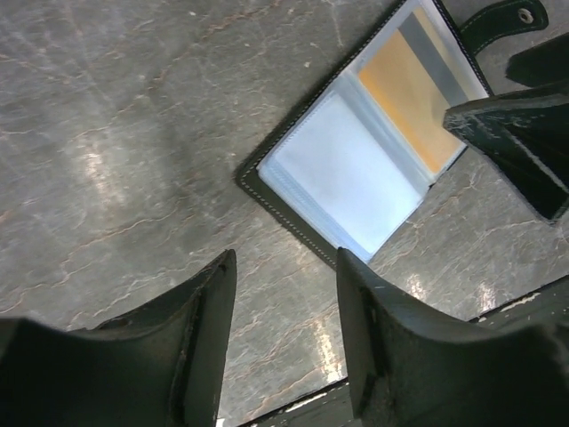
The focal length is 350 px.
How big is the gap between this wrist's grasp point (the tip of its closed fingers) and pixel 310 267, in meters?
0.079

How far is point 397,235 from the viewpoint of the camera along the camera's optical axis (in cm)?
24.0

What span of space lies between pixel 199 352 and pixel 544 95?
15.8cm

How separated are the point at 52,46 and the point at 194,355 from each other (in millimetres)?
154

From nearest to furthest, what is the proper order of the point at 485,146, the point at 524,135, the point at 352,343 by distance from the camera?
the point at 352,343 < the point at 524,135 < the point at 485,146

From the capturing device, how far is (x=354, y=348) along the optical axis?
0.108 m

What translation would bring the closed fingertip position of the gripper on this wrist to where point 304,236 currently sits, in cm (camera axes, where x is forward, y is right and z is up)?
(6.2, 1.1, 0.7)

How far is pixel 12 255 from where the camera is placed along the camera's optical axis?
0.171 meters

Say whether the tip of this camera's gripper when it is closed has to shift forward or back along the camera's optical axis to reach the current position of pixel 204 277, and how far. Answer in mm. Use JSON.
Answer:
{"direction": "back", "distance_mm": 38}

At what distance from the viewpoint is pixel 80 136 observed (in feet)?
0.545

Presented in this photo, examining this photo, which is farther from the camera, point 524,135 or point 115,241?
point 115,241

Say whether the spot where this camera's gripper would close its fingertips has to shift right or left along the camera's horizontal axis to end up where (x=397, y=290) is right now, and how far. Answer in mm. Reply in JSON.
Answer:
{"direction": "right", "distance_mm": 33}

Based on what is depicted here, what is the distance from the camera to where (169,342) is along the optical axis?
66 mm

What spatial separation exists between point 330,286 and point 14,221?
0.179 metres

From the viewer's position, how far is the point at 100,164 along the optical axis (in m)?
0.172

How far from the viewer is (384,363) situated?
0.074m

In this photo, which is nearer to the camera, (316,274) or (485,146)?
(485,146)

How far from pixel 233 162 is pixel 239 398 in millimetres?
160

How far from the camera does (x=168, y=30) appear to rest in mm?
166

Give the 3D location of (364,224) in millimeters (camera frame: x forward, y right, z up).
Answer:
(218, 46, -6)

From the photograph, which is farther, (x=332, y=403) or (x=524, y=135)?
(x=332, y=403)

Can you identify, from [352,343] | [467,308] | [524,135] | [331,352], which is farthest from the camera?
[467,308]

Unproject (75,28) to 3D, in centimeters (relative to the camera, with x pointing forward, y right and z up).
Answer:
(15.5, -9.6, 8.3)

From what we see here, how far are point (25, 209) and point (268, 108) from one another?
0.131 meters

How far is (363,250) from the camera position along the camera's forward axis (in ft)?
0.732

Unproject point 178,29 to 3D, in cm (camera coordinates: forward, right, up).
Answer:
(16.7, -5.4, 8.9)

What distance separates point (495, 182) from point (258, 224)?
7.08 inches
